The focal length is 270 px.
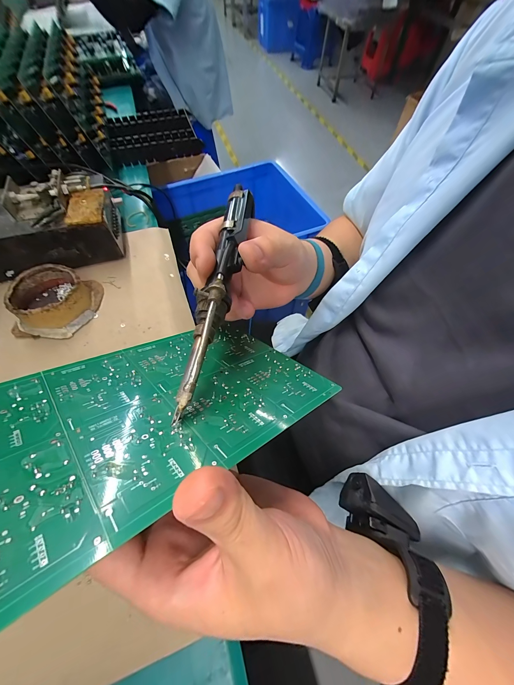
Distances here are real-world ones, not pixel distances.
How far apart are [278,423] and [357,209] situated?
339 mm

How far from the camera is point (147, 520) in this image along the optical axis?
0.338 ft

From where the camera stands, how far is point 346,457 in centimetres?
28.5

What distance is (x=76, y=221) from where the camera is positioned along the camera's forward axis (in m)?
0.34

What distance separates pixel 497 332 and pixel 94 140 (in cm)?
60.8

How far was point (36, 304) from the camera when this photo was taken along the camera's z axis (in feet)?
1.22

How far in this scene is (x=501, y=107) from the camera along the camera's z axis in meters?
0.18

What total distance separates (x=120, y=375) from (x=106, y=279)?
0.27m

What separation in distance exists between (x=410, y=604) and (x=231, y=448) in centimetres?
14.6

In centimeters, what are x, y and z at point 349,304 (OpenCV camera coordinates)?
(10.0, -4.1, 29.2)

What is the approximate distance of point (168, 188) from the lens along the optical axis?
90.0 cm

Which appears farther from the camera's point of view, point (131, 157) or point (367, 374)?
point (131, 157)

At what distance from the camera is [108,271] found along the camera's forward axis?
1.313 ft

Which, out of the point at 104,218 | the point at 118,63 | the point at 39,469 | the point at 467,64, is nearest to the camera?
the point at 39,469

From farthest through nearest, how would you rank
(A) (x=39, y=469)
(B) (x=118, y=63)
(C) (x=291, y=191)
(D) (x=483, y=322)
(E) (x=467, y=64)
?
(C) (x=291, y=191)
(B) (x=118, y=63)
(E) (x=467, y=64)
(D) (x=483, y=322)
(A) (x=39, y=469)

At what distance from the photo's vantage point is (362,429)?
0.27 metres

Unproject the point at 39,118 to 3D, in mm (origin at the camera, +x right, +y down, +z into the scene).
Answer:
(-337, -347, 419)

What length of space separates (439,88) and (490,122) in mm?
80

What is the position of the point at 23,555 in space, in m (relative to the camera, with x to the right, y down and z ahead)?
(-0.078, 0.071, 0.090)

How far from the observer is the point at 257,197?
104.6cm

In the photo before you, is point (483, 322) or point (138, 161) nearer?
point (483, 322)

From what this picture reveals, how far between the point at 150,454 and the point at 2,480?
0.06m

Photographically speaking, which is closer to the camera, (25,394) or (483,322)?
(25,394)
